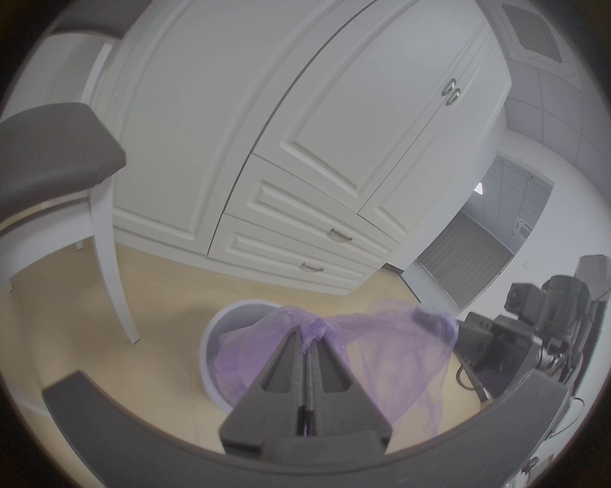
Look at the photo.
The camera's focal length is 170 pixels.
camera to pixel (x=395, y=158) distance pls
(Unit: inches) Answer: Roughly 18.2 inches from the viewpoint.
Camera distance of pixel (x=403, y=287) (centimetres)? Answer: Close to 188.5 centimetres.
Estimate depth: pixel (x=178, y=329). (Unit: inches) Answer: I'd say 13.8 inches.
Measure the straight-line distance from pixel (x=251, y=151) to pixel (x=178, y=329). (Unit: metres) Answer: Around 0.506 metres.
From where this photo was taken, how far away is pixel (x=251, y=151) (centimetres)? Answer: 35.7 centimetres, roughly.
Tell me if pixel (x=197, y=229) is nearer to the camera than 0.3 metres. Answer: No
